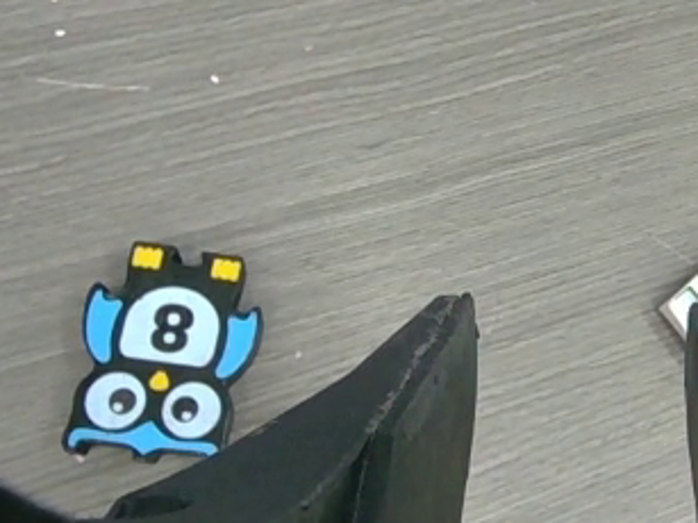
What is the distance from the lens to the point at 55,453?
0.35m

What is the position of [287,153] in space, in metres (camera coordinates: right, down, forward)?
(-0.021, -0.040, 0.377)

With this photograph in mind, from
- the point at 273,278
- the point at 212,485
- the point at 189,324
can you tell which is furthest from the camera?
the point at 273,278

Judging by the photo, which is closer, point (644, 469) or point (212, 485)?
point (212, 485)

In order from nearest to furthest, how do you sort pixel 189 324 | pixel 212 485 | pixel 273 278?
pixel 212 485 < pixel 189 324 < pixel 273 278

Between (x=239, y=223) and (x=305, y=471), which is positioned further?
(x=239, y=223)

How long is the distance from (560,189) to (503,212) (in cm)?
2.5

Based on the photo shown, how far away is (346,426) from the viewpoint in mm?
96

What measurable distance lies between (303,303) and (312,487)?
11.18 inches

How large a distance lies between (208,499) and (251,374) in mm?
281

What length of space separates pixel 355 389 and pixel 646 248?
0.29m

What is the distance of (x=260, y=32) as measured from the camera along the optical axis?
0.39 metres

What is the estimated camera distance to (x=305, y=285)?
1.201ft

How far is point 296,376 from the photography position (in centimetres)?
35.8

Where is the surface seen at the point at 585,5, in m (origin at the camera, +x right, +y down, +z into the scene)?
(0.098, -0.107, 0.396)

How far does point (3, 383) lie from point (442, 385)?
0.883 feet

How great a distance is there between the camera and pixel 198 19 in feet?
1.27

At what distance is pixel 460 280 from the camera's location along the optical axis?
0.37 m

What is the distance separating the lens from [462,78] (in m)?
0.39

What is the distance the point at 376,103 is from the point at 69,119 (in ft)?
0.35

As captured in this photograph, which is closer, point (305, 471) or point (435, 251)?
point (305, 471)

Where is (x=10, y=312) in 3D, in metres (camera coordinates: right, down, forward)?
(-0.107, 0.016, 0.361)

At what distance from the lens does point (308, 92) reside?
0.38 metres
